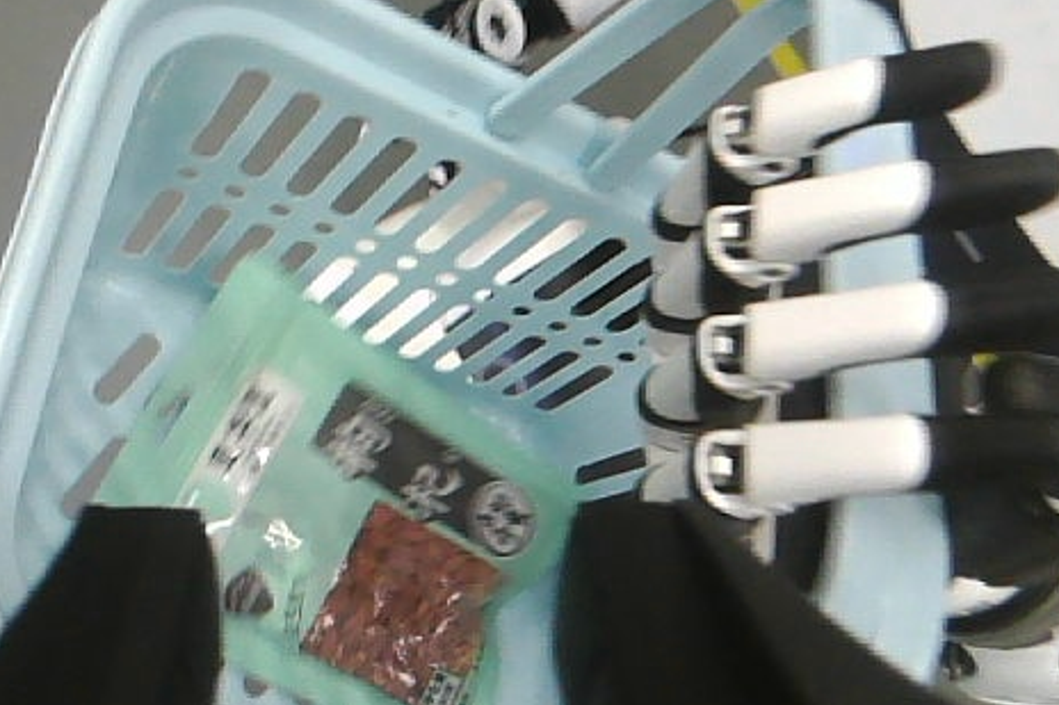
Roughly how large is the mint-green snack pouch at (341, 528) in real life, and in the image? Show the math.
True size ≈ 17.0 cm
Edges: (154, 395), (492, 636)
Size in the image = √((492 - 154)² + (636 - 395)²) = 415 px
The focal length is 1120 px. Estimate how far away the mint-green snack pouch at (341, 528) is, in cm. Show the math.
Distance from the camera = focal length · true size / size in the image = 1120 · 17.0 / 415 = 45.9 cm
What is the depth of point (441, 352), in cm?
50.7
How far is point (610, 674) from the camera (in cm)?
9.2
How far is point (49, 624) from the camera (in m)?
0.09
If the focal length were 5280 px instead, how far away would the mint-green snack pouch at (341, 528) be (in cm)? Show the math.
Distance from the camera = focal length · true size / size in the image = 5280 · 17.0 / 415 = 216.3 cm
